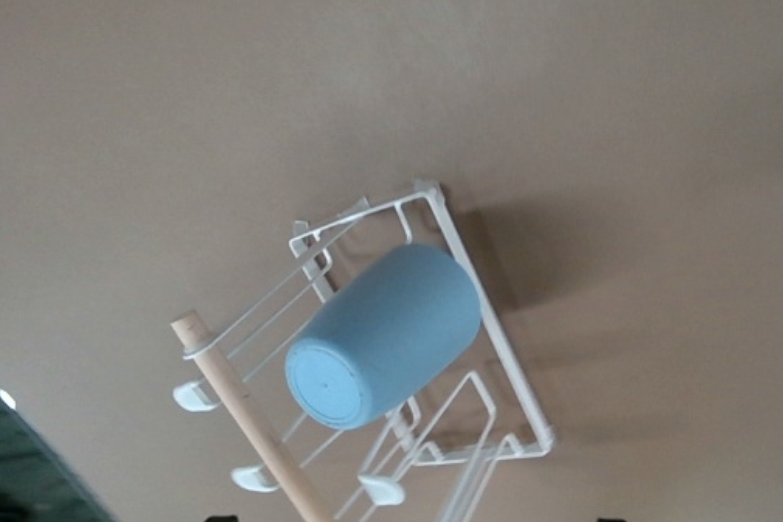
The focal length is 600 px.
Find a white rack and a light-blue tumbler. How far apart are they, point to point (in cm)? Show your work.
White rack: at (407, 443), depth ≈ 54.0 cm
Light-blue tumbler: at (390, 331), depth ≈ 29.9 cm
Offset across the image ≈ 10.3 cm
Depth offset = 54.0 − 29.9 = 24.1 cm
Straight-line distance = √(offset across the image² + depth offset²) = √(10.3² + 24.1²) = 26.2 cm
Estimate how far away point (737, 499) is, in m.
0.448
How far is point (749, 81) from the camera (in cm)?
30.3
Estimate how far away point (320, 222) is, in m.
0.452
